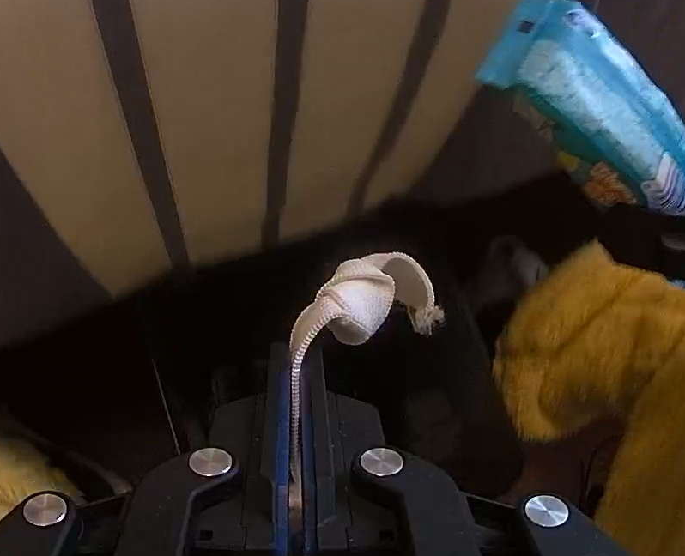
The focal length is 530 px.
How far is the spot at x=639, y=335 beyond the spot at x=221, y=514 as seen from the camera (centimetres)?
25.8

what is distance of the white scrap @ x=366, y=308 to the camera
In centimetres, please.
13.0

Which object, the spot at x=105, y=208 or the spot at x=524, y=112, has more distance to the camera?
spot at x=105, y=208

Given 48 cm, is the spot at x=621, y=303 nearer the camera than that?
yes

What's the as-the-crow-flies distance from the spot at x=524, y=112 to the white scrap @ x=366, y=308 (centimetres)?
6.8

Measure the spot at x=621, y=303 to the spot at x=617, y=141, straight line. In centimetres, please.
26.5

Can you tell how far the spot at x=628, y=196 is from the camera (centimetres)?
13.4

